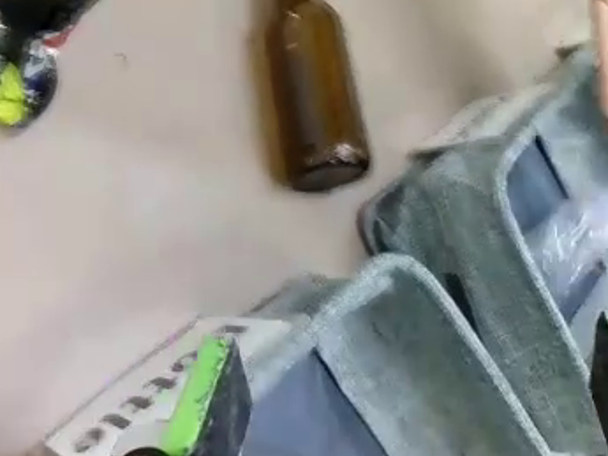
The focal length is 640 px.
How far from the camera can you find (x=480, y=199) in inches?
14.20

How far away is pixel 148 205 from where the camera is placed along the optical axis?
34.7 centimetres

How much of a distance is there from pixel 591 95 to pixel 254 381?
440 millimetres

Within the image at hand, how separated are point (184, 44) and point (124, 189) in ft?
0.359

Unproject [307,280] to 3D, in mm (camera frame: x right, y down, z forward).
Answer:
(2, 31, 374)

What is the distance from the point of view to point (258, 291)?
1.214 ft

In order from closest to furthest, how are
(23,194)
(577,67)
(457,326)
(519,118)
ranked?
1. (23,194)
2. (457,326)
3. (519,118)
4. (577,67)

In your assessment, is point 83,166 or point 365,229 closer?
point 83,166

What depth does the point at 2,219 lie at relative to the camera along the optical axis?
0.972 ft

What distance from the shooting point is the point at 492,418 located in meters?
0.366

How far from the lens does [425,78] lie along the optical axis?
1.703 ft

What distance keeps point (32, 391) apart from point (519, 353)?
0.284 metres

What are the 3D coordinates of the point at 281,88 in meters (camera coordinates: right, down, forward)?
(-0.014, -0.087, 0.394)

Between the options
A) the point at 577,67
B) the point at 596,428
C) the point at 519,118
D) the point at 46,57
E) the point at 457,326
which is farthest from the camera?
the point at 577,67

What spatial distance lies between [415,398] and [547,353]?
0.286 feet

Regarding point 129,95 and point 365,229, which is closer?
point 129,95

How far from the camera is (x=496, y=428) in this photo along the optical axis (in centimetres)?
37.0

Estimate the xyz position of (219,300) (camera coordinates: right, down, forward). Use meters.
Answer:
(-0.047, 0.041, 0.354)

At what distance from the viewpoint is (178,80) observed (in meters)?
0.380

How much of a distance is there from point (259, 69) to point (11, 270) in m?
0.213

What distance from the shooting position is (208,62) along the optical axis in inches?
15.57

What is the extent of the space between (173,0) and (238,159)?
0.115 m
